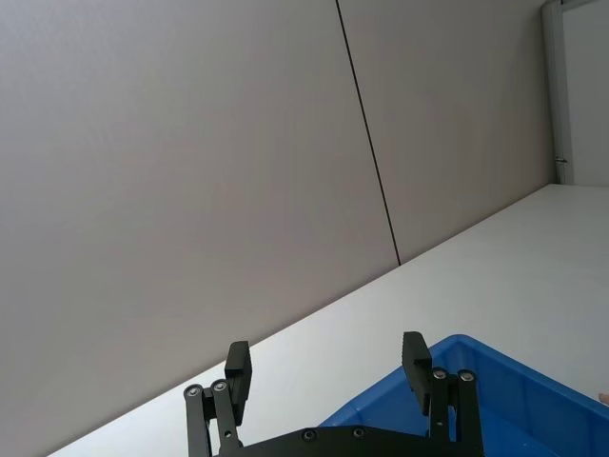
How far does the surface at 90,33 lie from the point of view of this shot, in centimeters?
40.7 centimeters
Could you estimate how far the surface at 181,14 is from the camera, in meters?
0.444 meters
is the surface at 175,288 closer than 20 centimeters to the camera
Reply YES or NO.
NO
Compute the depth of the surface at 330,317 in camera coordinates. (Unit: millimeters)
553 millimeters
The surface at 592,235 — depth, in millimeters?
569 millimeters
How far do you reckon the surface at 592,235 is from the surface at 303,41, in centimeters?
52.2 centimeters
